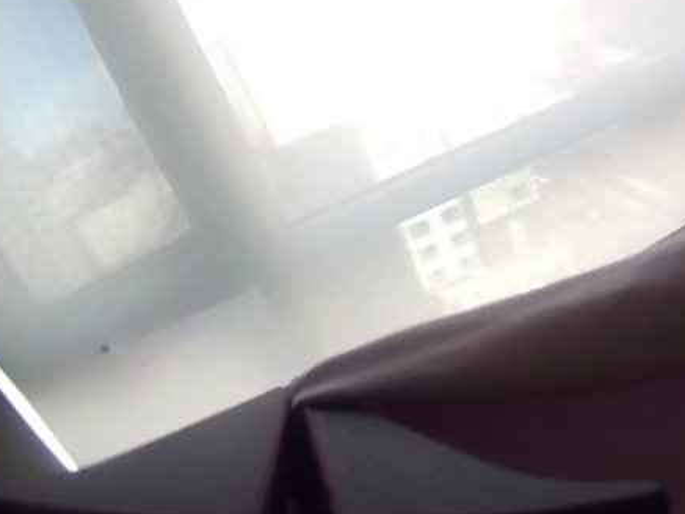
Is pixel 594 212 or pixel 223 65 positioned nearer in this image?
pixel 223 65

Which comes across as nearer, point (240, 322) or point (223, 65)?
point (223, 65)

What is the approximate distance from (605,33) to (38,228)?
104.2cm

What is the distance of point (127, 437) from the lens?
958mm

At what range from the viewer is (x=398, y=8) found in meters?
0.77

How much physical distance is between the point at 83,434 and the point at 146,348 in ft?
0.86

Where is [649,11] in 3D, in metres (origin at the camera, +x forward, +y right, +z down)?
(0.818, 0.584, -0.452)

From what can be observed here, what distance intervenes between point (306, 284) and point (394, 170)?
0.24 meters

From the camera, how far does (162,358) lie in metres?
0.91

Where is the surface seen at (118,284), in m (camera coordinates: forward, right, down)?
(0.852, -0.374, 0.046)

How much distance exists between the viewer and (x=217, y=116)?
2.583ft

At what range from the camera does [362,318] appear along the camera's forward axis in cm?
93.0

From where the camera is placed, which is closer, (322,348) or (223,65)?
(223,65)

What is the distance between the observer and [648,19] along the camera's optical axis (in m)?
0.82

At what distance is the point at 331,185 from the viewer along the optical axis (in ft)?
2.78

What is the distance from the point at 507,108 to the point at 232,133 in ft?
1.47

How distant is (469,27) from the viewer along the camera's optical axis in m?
0.80

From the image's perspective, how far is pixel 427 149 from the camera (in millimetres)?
852

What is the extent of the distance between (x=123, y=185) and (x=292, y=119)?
286 mm

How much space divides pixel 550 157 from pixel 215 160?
1.860ft

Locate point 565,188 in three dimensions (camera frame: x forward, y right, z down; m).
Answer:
(0.910, 0.401, -0.121)
